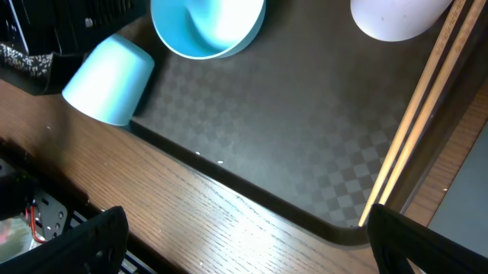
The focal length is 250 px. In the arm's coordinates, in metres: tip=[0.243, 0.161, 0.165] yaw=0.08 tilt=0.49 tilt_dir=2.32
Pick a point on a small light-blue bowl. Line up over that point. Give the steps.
Small light-blue bowl: pixel (207, 29)
Spot straight below the gripper: (294, 161)
Offset right in the picture ≈ -0.098 m
Offset up in the picture ≈ 0.145 m
Picture right, in the arm's axes = (cos(yaw), sin(yaw)) = (cos(0.08), sin(0.08)) = (0.997, 0.080)
Picture up, in the arm's axes = (-sin(yaw), cos(yaw)) = (-0.080, 0.997)
Move = offset right × picture right + offset up × picture up = -0.098 × (0.997, 0.080) + 0.145 × (-0.080, 0.997) = (-0.109, 0.137) m
Target = tip + move = (0.243, 0.161) + (-0.109, 0.137) = (0.134, 0.298) m
Distance to move = √((-0.109)² + 0.137²) = 0.175 m
Lined up to begin with (within 0.02 m)? 0.175 ≥ 0.02, so no
